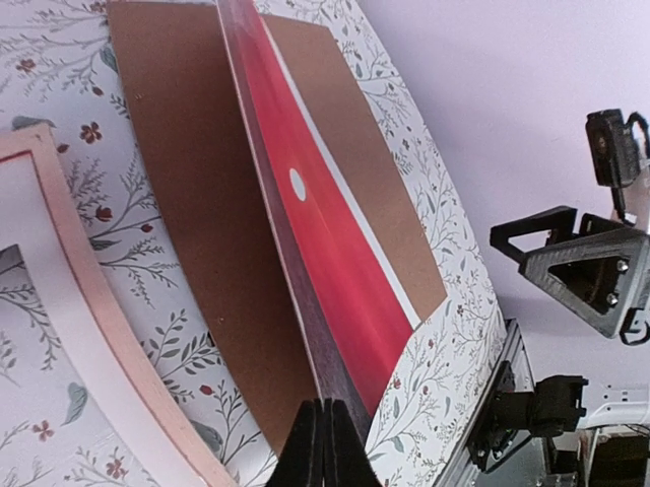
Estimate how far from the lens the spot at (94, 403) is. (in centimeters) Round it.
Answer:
Around 16 centimeters
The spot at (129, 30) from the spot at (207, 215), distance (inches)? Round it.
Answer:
Around 7 inches
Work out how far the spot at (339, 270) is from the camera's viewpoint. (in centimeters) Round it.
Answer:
Around 30 centimeters
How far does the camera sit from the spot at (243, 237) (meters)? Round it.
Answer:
Around 0.26 meters
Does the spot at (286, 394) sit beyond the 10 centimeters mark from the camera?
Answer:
Yes
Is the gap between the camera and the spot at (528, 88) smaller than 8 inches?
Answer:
No
